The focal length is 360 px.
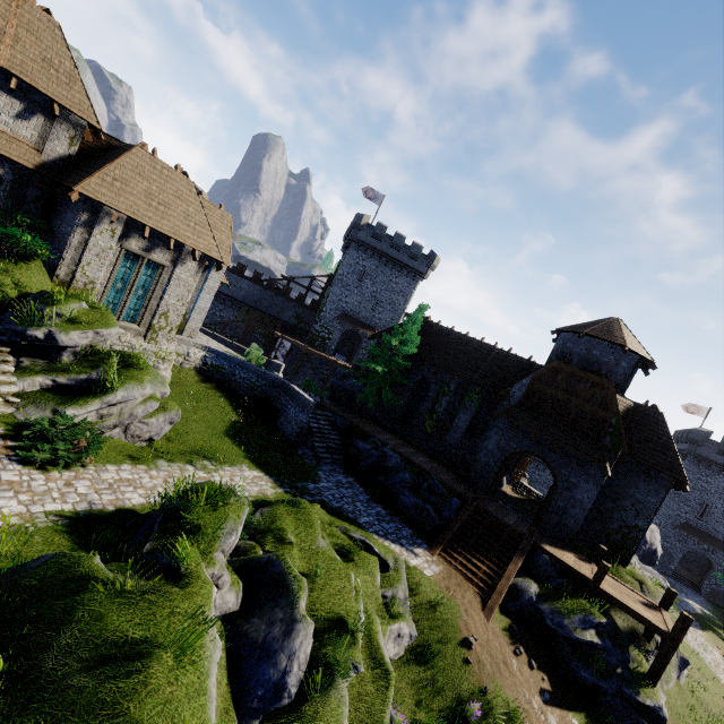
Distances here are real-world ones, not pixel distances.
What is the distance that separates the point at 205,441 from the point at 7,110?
621 inches

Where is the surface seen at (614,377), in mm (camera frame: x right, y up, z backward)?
(15758, -952, -22562)

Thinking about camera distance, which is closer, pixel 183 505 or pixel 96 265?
pixel 183 505

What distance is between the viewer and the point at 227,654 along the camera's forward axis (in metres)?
7.98

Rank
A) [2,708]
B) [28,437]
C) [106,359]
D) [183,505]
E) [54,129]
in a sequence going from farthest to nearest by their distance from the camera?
[54,129] → [106,359] → [28,437] → [183,505] → [2,708]

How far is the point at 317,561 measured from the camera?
11164mm

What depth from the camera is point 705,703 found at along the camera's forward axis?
61.2 feet

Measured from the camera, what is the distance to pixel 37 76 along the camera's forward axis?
14.8 m

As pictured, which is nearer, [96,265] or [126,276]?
[96,265]

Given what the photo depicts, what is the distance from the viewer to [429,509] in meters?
18.5

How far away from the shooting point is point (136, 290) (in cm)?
1828

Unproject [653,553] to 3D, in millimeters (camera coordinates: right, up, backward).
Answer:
(20469, -13474, -25438)

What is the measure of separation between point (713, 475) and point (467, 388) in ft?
126

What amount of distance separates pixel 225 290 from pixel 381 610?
4006 cm

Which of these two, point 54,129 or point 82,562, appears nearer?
point 82,562

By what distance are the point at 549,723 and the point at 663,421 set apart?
55.8ft

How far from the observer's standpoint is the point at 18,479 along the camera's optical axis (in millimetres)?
9016

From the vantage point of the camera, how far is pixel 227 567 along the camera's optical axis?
29.0 feet

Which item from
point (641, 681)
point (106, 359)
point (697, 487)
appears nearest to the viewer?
point (106, 359)

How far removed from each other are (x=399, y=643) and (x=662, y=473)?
1776 centimetres

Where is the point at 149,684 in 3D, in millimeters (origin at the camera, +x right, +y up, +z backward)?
(-2921, -4447, -4984)

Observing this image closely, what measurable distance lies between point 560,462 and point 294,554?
52.2 feet

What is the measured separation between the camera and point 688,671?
1891cm
